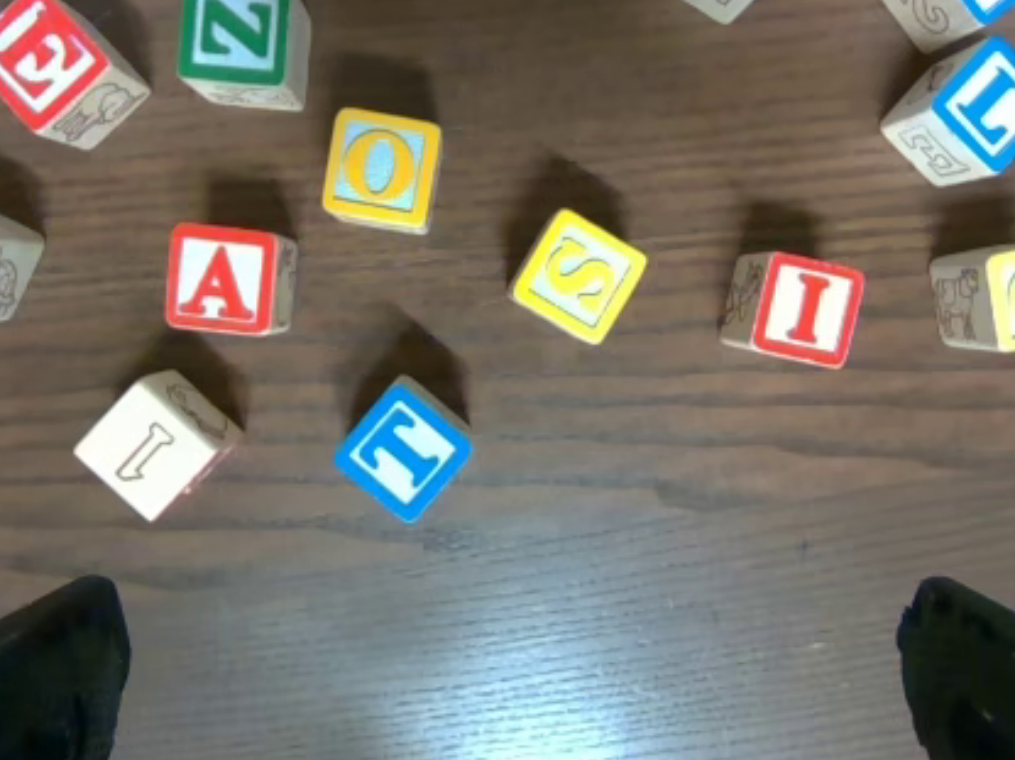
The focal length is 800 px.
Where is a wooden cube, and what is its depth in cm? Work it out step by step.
Pixel: (162, 438)
Edges: (117, 400), (200, 483)
Apparent size = √((200 - 117)² + (483 - 400)²) = 117 px
Physical size ≈ 3.3 cm
Distance = focal length × physical size / apparent size = 800 × 3.3 / 117 = 22.6 cm
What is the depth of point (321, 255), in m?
0.25
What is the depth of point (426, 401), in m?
0.23
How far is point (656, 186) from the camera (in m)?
0.26
